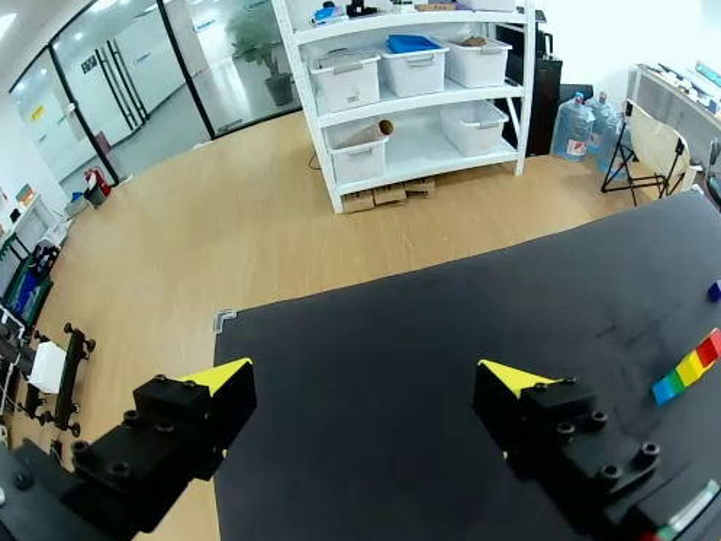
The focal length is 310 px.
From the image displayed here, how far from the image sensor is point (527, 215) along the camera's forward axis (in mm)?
1403

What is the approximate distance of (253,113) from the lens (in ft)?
8.498

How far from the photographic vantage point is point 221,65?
2.107 m

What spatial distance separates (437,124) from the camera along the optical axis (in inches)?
67.68

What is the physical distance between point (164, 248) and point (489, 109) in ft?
7.076

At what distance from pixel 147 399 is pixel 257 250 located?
158.6 cm

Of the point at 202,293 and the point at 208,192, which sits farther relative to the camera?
the point at 208,192

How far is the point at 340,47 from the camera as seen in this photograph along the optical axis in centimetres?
130.0

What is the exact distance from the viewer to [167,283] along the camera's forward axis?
1.512 m

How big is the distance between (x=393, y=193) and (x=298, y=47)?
90.0 cm

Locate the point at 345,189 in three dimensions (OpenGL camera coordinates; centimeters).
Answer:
(-7.6, 42.4, -155.6)

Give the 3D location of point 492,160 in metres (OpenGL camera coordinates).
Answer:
(0.746, 0.614, -1.526)

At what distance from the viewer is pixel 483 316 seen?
1.215 feet

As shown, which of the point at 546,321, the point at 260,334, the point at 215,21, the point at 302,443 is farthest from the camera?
the point at 215,21

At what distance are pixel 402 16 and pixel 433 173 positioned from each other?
0.842 meters

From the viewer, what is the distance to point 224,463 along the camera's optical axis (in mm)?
293

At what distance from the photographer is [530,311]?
36.0cm

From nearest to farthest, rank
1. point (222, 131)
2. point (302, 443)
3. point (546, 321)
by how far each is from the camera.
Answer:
point (302, 443) → point (546, 321) → point (222, 131)

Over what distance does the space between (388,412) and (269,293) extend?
1158mm

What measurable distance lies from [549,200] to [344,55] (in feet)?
4.293

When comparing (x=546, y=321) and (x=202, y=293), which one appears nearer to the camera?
(x=546, y=321)

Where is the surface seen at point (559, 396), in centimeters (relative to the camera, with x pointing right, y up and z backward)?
(5.5, -3.6, -6.7)

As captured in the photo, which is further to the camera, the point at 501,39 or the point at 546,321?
the point at 501,39
